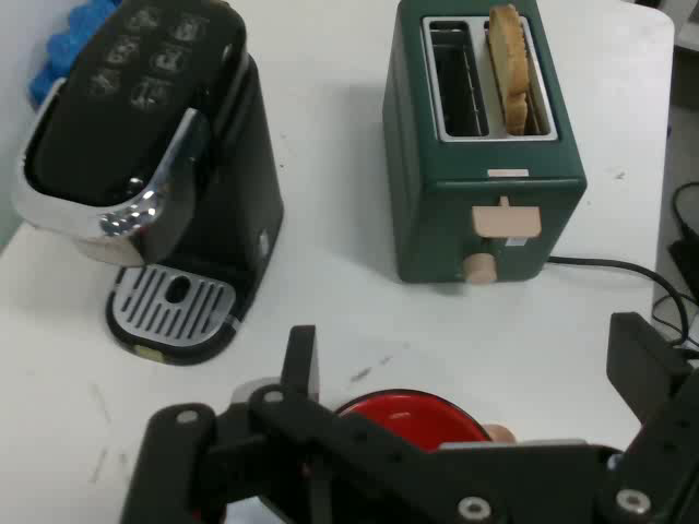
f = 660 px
**Question:** At which pixel can you see a coffee maker, and how far away, in m?
**Answer:** column 154, row 164, 0.384 m

**Question:** camera to the surface at column 459, row 326 distance pls
**Answer:** around 0.600 m

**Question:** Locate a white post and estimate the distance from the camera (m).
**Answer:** I can't spot any white post.

**Question:** Report the depth value at the red bowl.
**Answer:** around 0.511 m

**Question:** Give a pixel on the toaster, and its distance along the optical axis in m.
**Answer:** column 486, row 153, 0.499 m

